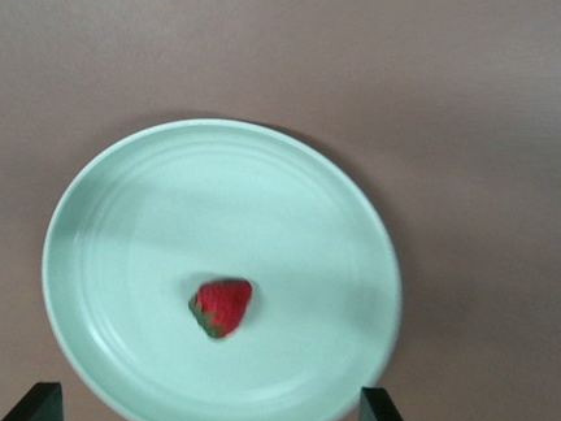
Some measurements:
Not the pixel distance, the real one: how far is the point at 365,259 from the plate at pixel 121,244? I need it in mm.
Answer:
roughly 142 millimeters
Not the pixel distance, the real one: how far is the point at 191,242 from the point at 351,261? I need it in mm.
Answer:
roughly 92 millimeters
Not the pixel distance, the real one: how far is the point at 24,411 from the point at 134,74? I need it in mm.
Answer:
roughly 194 millimeters
